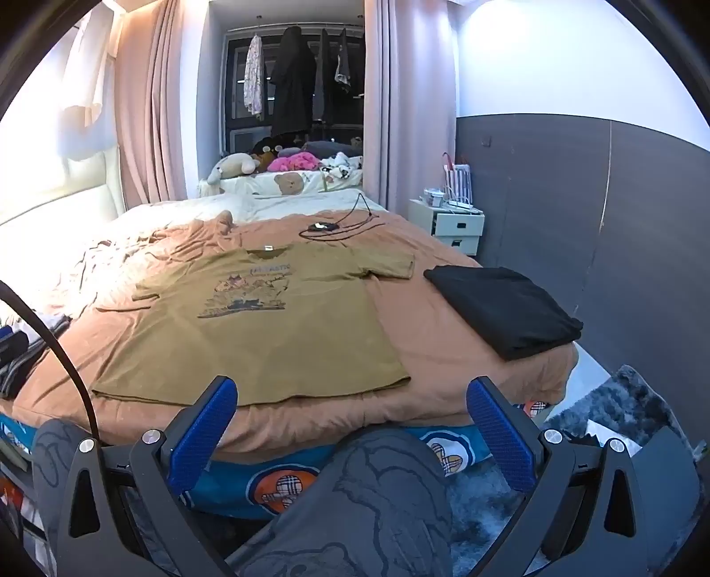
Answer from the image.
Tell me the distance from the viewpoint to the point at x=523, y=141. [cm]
The depth is 122.9 centimeters.
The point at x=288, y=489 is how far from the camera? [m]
Close to 0.400 meters.
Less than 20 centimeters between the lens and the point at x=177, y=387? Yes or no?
no
